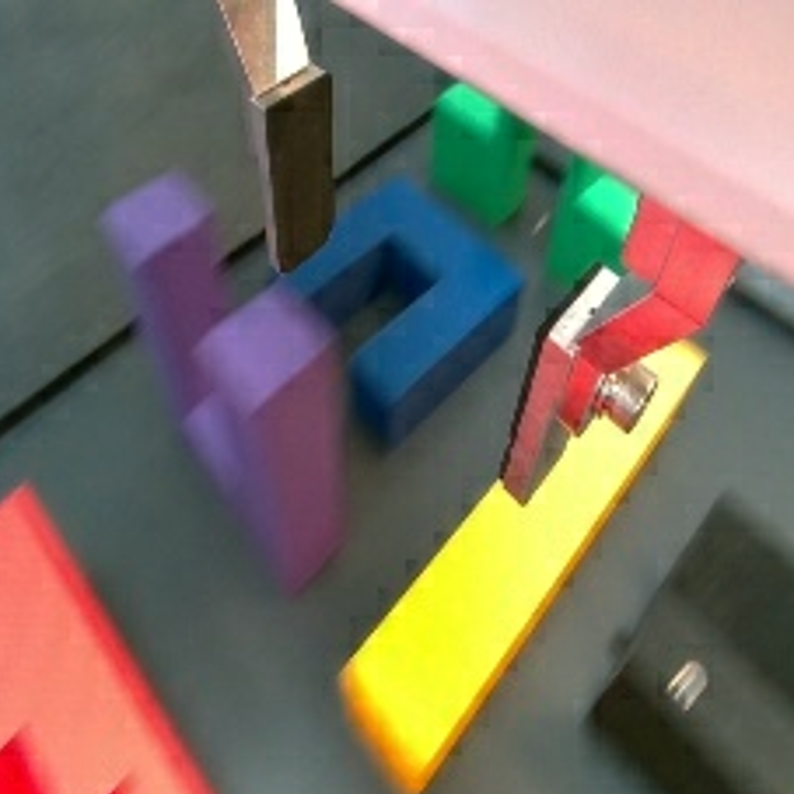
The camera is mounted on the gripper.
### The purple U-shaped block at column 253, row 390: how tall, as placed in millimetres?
99 millimeters

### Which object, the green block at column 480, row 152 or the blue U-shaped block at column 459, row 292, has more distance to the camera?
The green block

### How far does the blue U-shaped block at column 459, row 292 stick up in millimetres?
30 millimeters

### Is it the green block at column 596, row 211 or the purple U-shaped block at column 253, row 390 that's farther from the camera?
The green block

